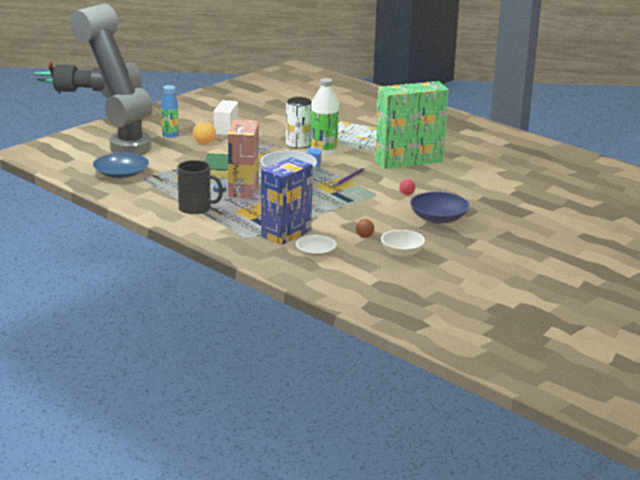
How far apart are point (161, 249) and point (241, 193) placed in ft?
3.79

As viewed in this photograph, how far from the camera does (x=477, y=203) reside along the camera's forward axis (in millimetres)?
2982

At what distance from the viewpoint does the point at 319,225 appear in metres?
2.85

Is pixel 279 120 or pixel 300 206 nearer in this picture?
pixel 300 206

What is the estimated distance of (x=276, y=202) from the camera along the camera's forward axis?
8.926 feet

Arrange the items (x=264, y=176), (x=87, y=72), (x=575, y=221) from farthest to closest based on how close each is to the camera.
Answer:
(x=87, y=72)
(x=575, y=221)
(x=264, y=176)

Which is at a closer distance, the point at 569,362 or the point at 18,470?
the point at 569,362

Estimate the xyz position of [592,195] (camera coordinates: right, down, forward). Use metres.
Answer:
(0.659, -0.108, 3.040)

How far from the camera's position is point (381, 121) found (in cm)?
313.1

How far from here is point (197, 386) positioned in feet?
10.98

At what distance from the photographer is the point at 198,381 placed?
336.8 cm

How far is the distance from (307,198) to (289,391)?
749mm

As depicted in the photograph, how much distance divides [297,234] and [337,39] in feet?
9.67

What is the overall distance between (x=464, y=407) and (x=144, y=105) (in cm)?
113.6

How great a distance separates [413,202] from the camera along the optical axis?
2.91 meters

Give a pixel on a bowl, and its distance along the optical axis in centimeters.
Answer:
(402,242), 276.2 centimeters

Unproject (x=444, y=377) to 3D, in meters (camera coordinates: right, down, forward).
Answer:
(0.231, 0.255, 2.330)

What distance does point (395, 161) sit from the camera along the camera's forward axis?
315.9cm
